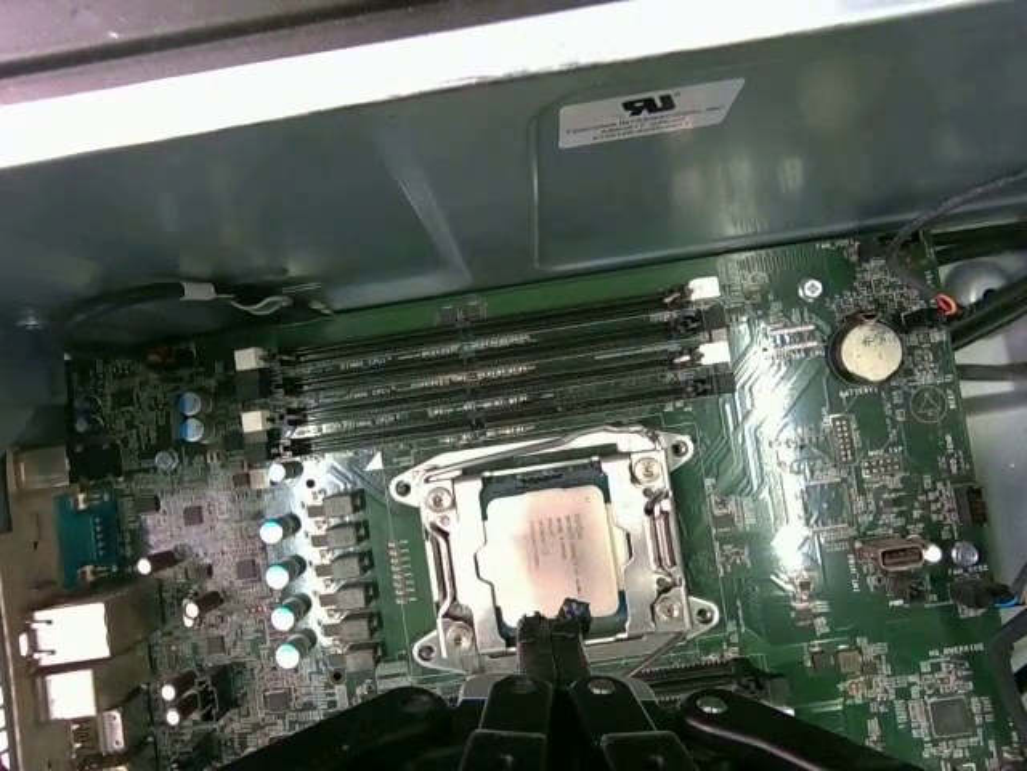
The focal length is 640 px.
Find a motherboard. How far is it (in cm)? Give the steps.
Position in the image: (714, 450)
Endpoints: (159, 606), (981, 495)
Size in the image = sqrt((981 - 159)^2 + (606 - 495)^2) = 829 px
Real size ≈ 28.0 cm
Depth = focal length * real size / size in the image = 640 * 28.0 / 829 = 21.6 cm
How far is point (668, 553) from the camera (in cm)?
20.8
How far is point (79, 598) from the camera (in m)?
0.199
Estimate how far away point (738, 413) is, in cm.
21.4
